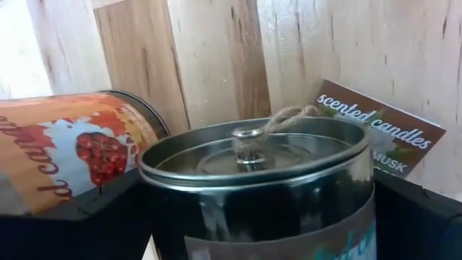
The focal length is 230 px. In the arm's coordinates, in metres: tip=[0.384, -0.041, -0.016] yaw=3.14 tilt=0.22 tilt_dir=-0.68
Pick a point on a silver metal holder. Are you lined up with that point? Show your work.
Silver metal holder: at (260, 181)
Going straight down, the gripper lands at: (254, 172)
Offset right in the image ≈ 0.005 m
Offset up in the image ≈ 0.017 m (measured in the arm's xy plane; from this camera angle, the point appears below the landing spot)
Image right, in the arm's axes = (cos(yaw), sin(yaw)) = (cos(3.14), sin(3.14)) = (-1.000, 0.002)
Image up, in the arm's axes = (-sin(yaw), cos(yaw)) = (-0.002, -1.000)
Move = offset right * image right + offset up * image up = 0.005 * (-1.000, 0.002) + 0.017 * (-0.002, -1.000) = (-0.005, -0.017) m
New position = tip + move = (0.384, -0.041) + (-0.005, -0.017) = (0.379, -0.058) m
Length of the move = sqrt((-0.005)^2 + (-0.017)^2) = 0.018 m
Lined up (within 0.02 m)? 0.018 < 0.02, so yes
